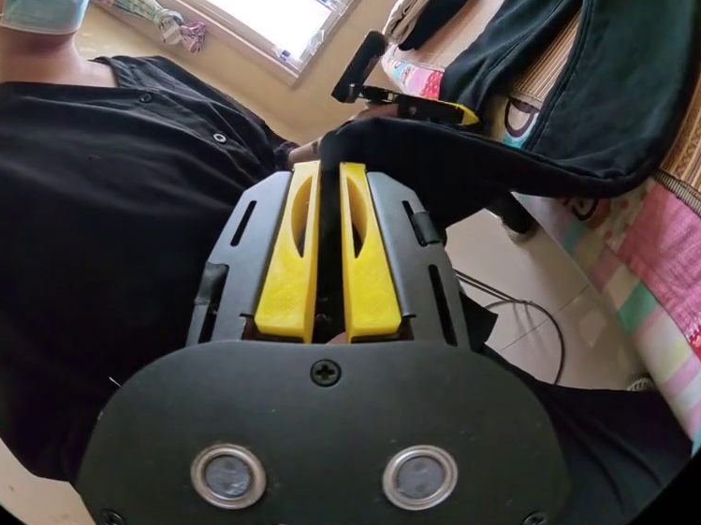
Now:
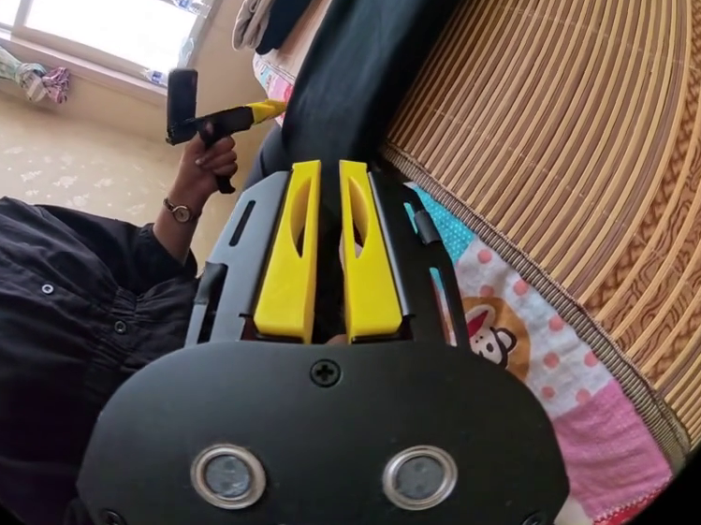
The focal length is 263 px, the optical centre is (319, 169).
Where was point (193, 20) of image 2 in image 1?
[327, 14]
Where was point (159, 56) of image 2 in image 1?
[290, 39]
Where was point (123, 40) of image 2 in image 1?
[260, 16]
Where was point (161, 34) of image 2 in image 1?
[294, 20]
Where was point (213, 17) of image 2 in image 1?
[348, 16]
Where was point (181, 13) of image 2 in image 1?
[318, 6]
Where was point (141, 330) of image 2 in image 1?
hidden
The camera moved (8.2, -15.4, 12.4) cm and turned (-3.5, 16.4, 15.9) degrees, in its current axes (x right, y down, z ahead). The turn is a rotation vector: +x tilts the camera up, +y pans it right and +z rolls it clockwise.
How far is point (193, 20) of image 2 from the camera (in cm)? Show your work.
Match in image 1: (327, 14)
Lens distortion: too large to triangulate
Depth ≈ 135.2 cm
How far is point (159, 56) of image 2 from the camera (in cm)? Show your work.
Match in image 1: (290, 39)
Lens distortion: too large to triangulate
Depth ≈ 141.6 cm
